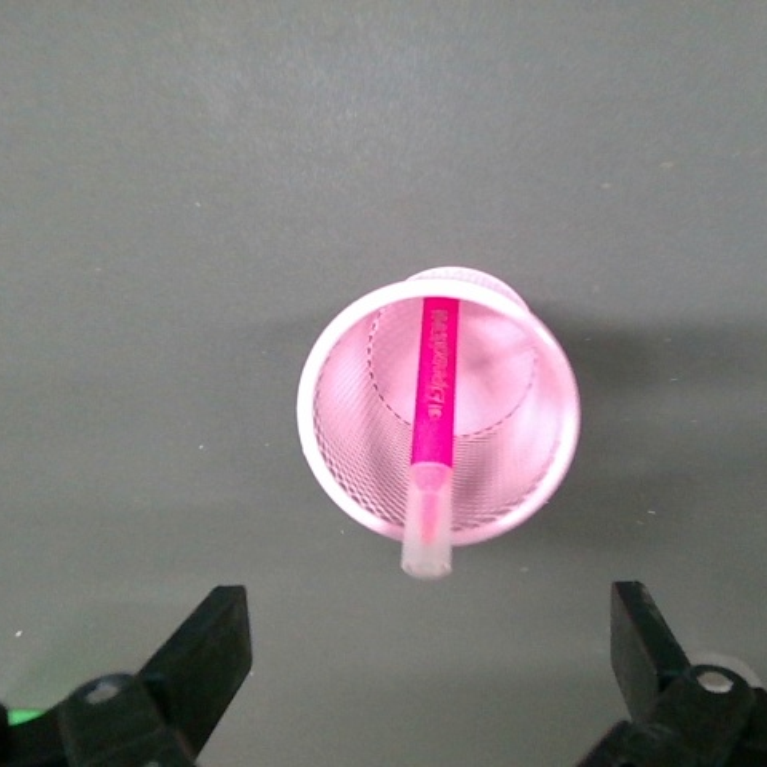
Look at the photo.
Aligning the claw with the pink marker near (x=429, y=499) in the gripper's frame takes 0.004 m to the left and 0.023 m up.
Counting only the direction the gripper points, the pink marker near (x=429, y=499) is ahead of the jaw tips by 0.042 m.
